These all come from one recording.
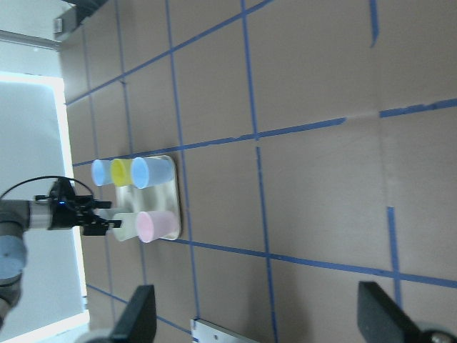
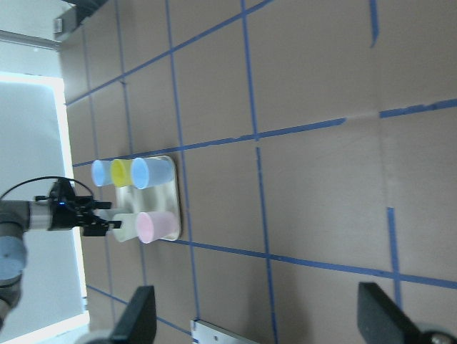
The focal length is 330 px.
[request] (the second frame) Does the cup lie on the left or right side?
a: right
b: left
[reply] b
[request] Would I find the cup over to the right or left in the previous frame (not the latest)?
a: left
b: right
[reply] a
